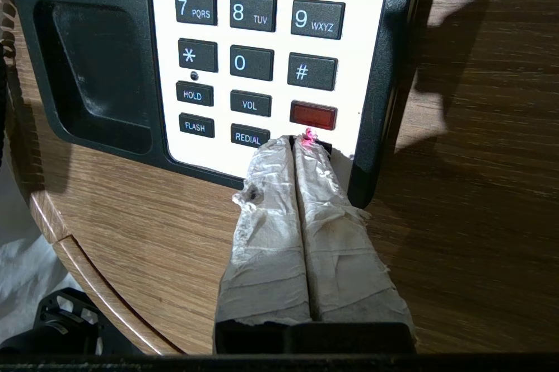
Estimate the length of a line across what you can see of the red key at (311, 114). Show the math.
Real size ≈ 1.5 cm
Opposite edges: (290, 111), (336, 119)
Apparent size = √((336 − 290)² + (119 − 111)²) = 47 px
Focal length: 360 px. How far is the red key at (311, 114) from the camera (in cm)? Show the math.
Depth = focal length × real size ÷ apparent size = 360 × 1.5 ÷ 47 = 11.5 cm
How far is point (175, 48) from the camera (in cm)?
12.7
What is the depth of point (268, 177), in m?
0.11
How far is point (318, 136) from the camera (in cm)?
12.0
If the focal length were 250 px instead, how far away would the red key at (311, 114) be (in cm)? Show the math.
Depth = focal length × real size ÷ apparent size = 250 × 1.5 ÷ 47 = 8.0 cm
